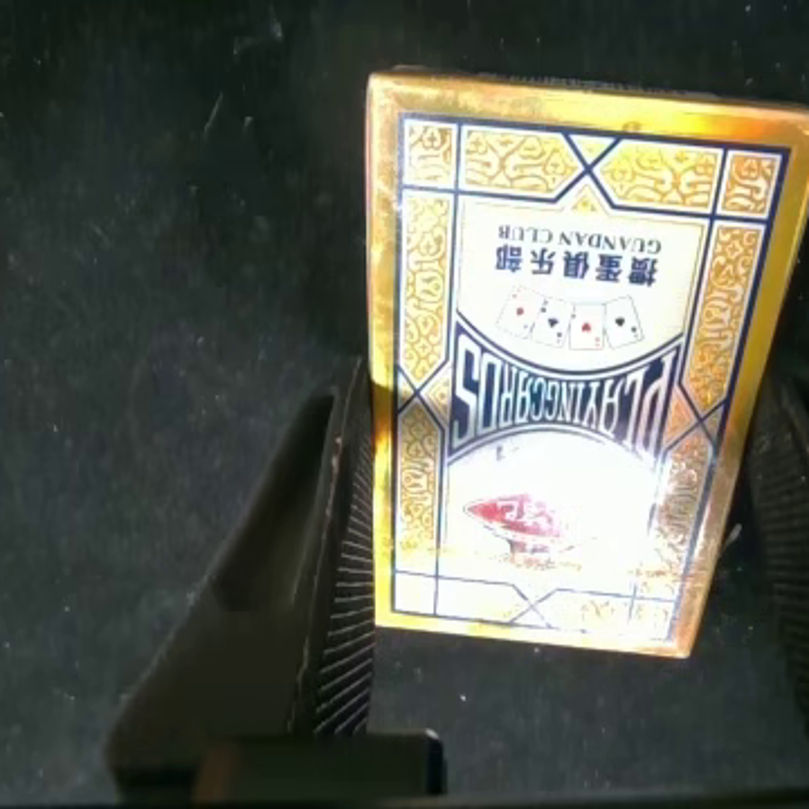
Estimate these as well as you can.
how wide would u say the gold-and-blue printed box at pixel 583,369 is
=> 6 centimetres.
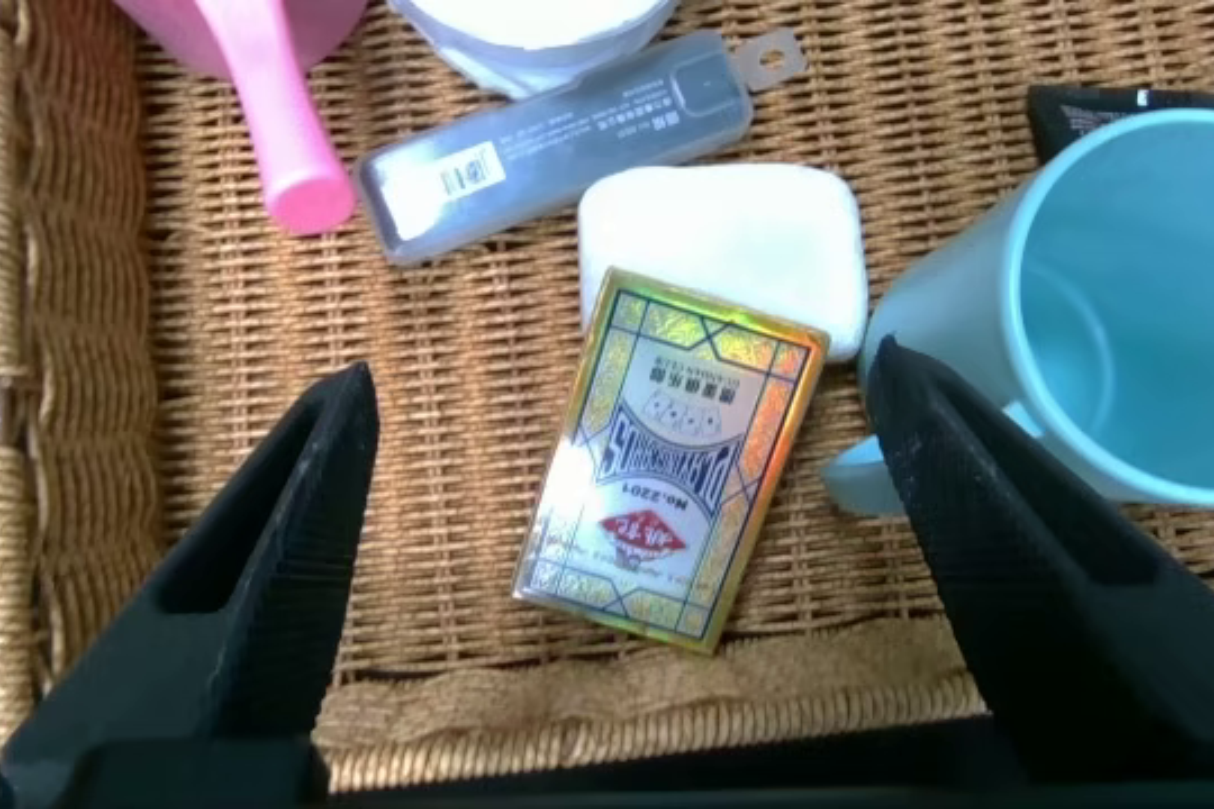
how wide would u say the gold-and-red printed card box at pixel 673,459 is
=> 6 centimetres.
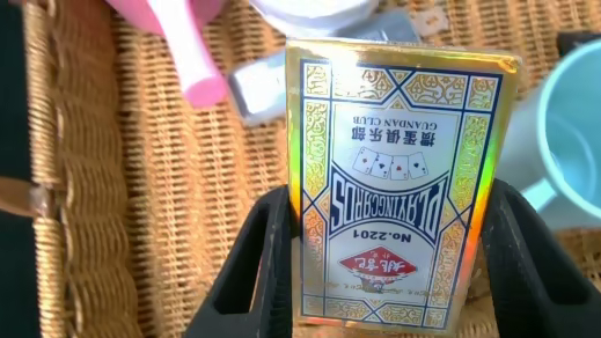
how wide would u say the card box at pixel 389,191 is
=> 6 centimetres.
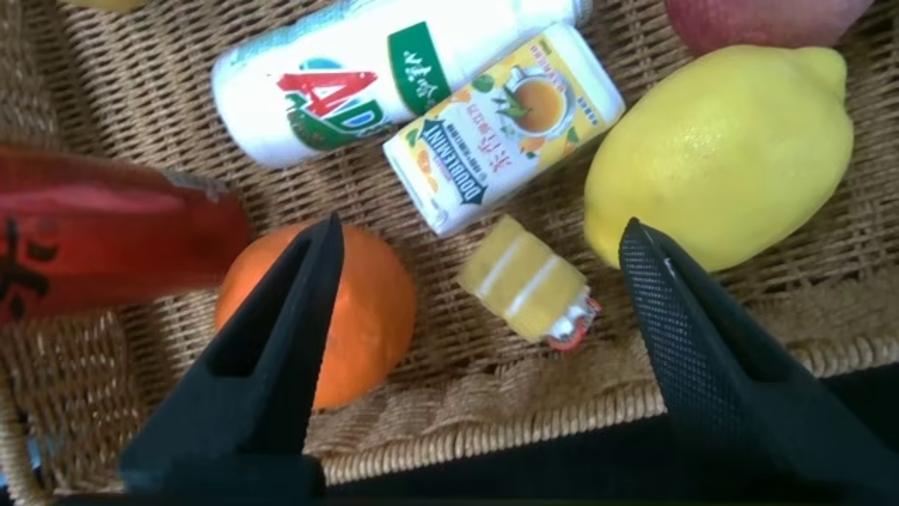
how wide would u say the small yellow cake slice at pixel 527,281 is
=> 3 centimetres.
